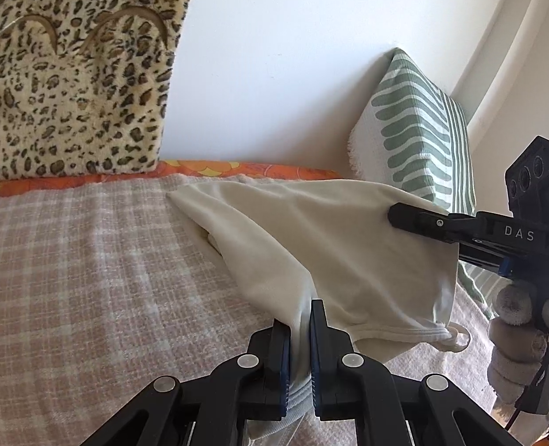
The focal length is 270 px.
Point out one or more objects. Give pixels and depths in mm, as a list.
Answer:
- checked bedspread (83, 279): 225 mm

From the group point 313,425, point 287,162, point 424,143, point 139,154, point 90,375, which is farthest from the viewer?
point 287,162

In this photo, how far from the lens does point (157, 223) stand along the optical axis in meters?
0.33

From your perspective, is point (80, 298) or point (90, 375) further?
point (80, 298)

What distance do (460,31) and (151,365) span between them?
1.22 metres

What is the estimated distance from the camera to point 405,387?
0.06 metres

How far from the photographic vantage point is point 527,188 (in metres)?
0.15

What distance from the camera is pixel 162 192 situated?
1.235 feet

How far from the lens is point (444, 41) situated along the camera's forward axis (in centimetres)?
65.0

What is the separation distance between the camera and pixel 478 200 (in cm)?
110.0

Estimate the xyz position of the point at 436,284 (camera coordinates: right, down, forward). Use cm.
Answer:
(11.8, 4.5, 16.8)

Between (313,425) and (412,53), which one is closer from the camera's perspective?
(313,425)

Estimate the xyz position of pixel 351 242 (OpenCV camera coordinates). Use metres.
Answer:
(0.046, 0.011, 0.158)

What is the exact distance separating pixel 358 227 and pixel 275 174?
42.2cm

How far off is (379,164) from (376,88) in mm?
221

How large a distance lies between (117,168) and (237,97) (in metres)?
0.29

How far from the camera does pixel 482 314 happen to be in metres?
0.42

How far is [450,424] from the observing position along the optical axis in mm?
42
